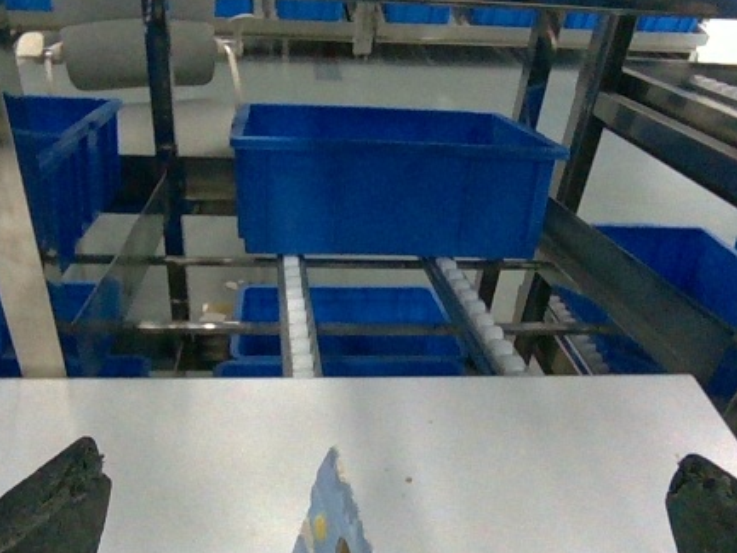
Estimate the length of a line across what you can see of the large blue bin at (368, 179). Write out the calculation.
Actual span ≈ 43.4 cm
Endpoints: (238, 177), (549, 184)
Span in pixels = √((549 - 238)² + (184 - 177)²) = 311 px
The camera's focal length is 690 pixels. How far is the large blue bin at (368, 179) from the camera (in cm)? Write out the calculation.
Depth = focal length × actual span / span in pixels = 690 × 43.4 / 311 = 96.3 cm
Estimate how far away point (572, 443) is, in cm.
54.0
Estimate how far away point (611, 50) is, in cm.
106.2
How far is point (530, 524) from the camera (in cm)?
47.4
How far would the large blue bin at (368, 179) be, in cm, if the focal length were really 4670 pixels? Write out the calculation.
Depth = focal length × actual span / span in pixels = 4670 × 43.4 / 311 = 651.7 cm
